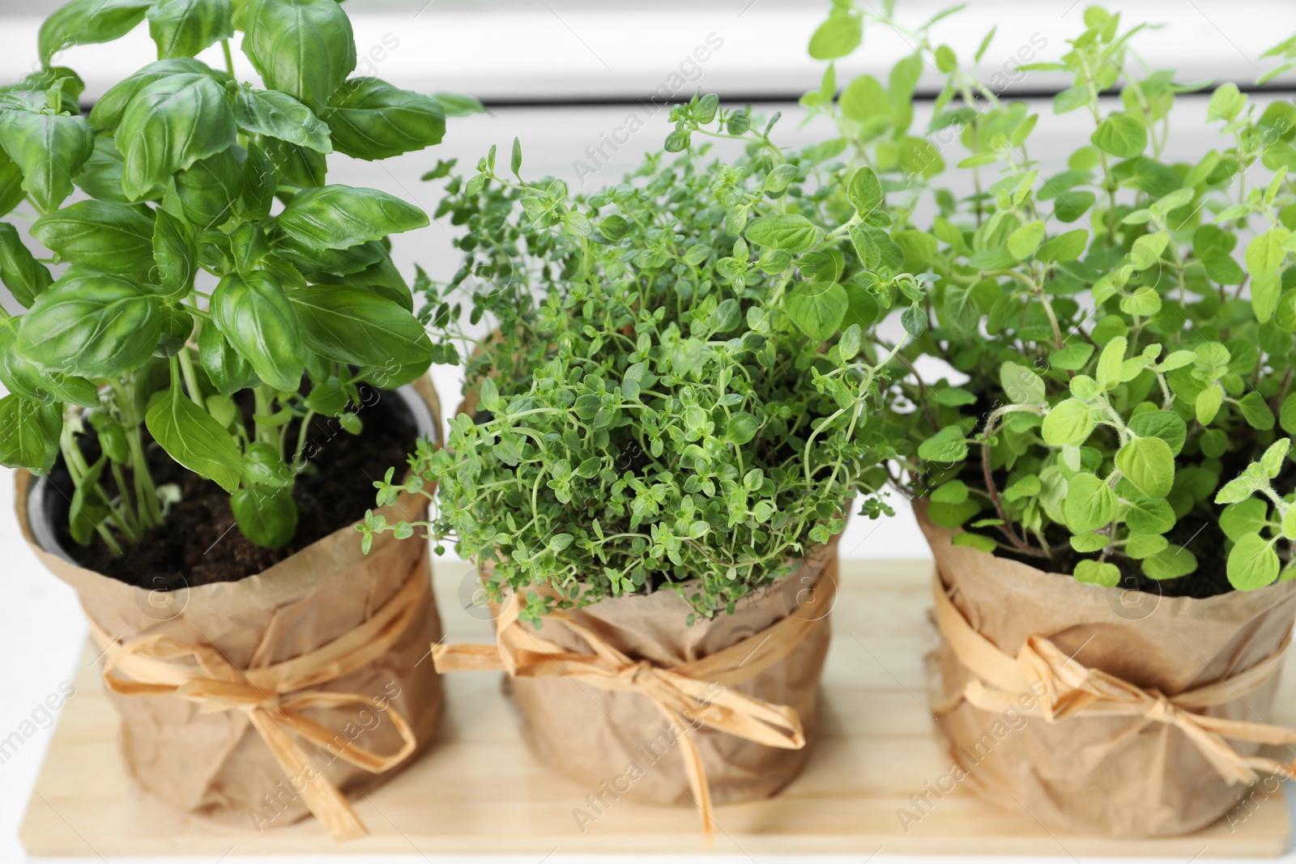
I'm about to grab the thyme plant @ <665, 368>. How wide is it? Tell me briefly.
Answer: 0.16m
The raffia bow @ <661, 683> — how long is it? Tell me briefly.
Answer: Around 0.12m, longest side.
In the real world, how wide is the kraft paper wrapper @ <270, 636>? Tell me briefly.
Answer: Around 0.11m across.
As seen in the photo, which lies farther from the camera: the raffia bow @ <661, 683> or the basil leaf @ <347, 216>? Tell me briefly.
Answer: The raffia bow, it's more distant.
